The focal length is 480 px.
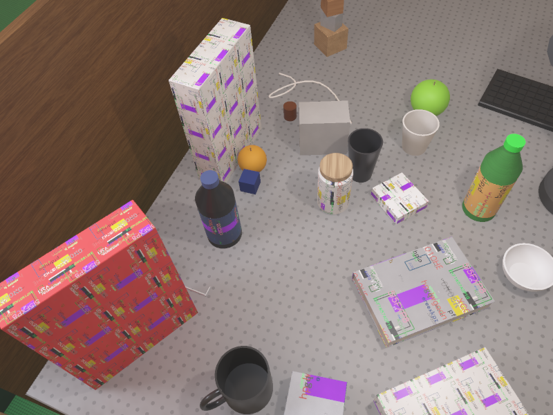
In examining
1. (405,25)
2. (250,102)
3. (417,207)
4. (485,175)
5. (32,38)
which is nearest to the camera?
(32,38)

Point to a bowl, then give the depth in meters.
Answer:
(528, 267), 0.866 meters

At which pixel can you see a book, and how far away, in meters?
[421,291], 0.826 meters

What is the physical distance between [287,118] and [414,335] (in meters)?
0.554

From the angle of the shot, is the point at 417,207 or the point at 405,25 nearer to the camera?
the point at 417,207

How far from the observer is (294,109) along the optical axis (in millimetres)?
1077

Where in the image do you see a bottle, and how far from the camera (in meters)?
(218, 211), 0.819 meters

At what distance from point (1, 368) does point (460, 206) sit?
931mm

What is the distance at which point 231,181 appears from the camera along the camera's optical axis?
1015 millimetres

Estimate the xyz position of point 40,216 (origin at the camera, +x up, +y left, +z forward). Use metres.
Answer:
(-0.017, 0.428, 0.862)

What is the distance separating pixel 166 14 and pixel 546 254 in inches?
35.36

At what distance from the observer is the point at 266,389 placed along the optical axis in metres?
0.704

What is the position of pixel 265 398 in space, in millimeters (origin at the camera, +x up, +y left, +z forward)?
(-290, 17, 724)

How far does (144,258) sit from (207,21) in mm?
782

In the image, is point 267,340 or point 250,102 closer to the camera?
point 267,340

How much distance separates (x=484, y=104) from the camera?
1086 millimetres

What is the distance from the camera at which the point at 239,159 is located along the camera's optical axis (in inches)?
39.05

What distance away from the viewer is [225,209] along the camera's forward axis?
823 mm

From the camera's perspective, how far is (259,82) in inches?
46.53

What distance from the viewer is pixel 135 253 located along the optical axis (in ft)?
2.027
